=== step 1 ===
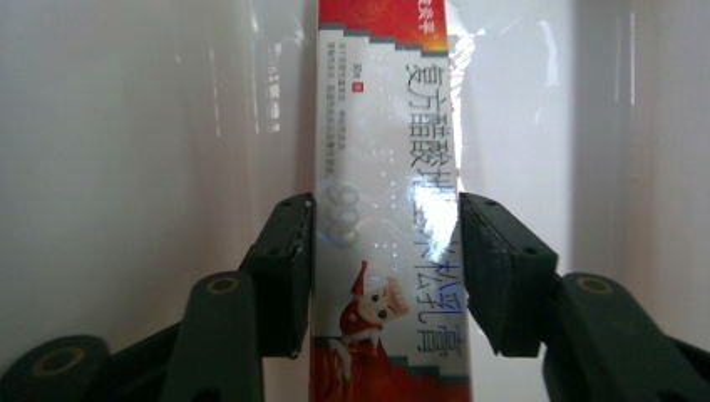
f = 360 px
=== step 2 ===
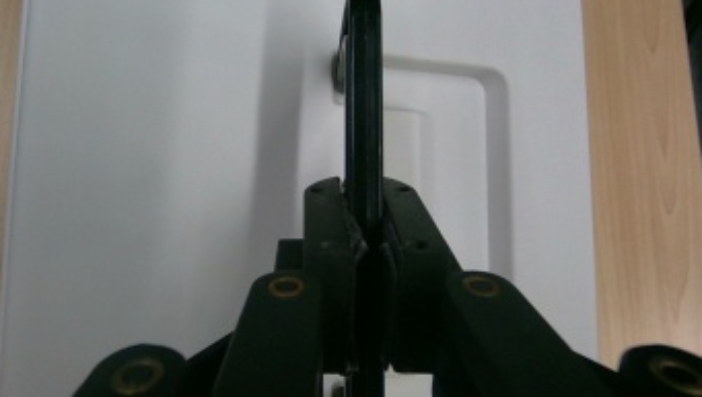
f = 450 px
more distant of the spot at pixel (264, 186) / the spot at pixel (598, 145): the spot at pixel (598, 145)
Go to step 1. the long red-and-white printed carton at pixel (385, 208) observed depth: 0.095 m
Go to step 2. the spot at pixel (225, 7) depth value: 0.156 m
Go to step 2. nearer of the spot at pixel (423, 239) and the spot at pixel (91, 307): the spot at pixel (423, 239)
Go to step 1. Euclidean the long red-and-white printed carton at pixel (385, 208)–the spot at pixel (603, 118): 0.109 m
